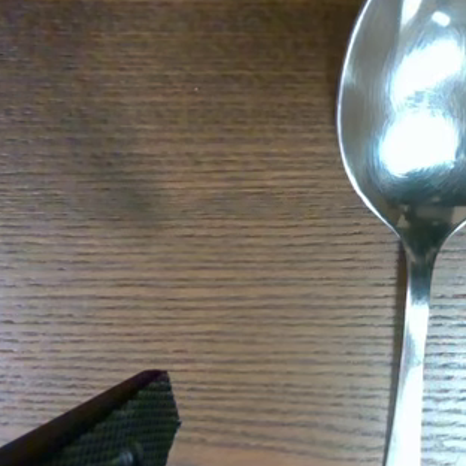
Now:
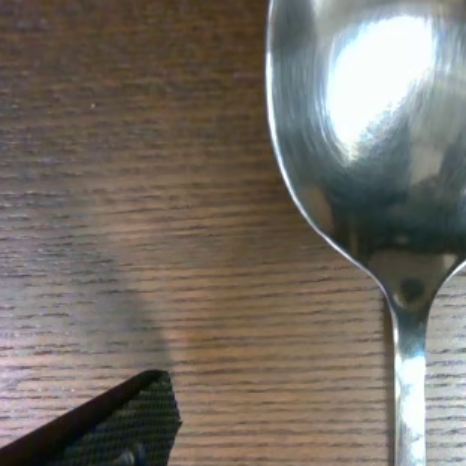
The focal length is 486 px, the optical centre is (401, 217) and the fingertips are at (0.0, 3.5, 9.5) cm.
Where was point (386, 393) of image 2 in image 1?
[394, 330]
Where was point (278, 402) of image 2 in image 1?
[307, 335]
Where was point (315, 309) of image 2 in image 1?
[346, 258]
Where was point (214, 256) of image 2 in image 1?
[272, 210]
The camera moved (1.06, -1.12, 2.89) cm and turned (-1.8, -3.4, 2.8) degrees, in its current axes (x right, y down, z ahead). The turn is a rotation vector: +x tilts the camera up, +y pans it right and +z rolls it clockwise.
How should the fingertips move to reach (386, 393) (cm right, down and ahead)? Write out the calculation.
In image 1: (394, 330)
Lens distortion: small
With the camera's turn undone = (394, 330) rotated by (1.8, 3.4, -2.8) degrees = (428, 314)
Shift in y = 314 - 393 = -79 px
Pixels from centre = 314 - 217 = 97 px
Depth = (focal length × move down - pixels from centre × move ahead) / shift = (486 × (-1.12) - 97 × 2.89) / (-79) = (-544.32 - 280.33) / (-79) = -824.65 / (-79) = 10.4 cm
Right of the camera = (x - centre x) × depth / focal length = (386 - 401) × 10.4 / 486 = -0.3 cm
Down from the camera = (y - centre y) × depth / focal length = (393 - 217) × 10.4 / 486 = 3.8 cm
Offset = (right, down, depth) - fingertips = (-0.3, 3.8, 10.4) - (0.0, 3.5, 9.5) = (-0.3, 0.3, 0.9) cm
Is that point where the fingertips would close? maybe
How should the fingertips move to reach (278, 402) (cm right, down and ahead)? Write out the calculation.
In image 1: (307, 335)
Lens distortion: small
With the camera's turn undone = (307, 335) rotated by (1.8, 3.4, -2.8) degrees = (343, 322)
Shift in y = 322 - 402 = -80 px
Pixels from centre = 322 - 217 = 105 px
Depth = (focal length × move down - pixels from centre × move ahead) / shift = (486 × (-1.12) - 105 × 2.89) / (-80) = (-544.32 - 303.45) / (-80) = -847.77 / (-80) = 10.6 cm
Right of the camera = (x - centre x) × depth / focal length = (278 - 401) × 10.6 / 486 = -2.7 cm
Down from the camera = (y - centre y) × depth / focal length = (402 - 217) × 10.6 / 486 = 4.0 cm
Offset = (right, down, depth) - fingertips = (-2.7, 4.0, 10.6) - (0.0, 3.5, 9.5) = (-2.7, 0.5, 1.1) cm
Is that point where the fingertips would close? maybe
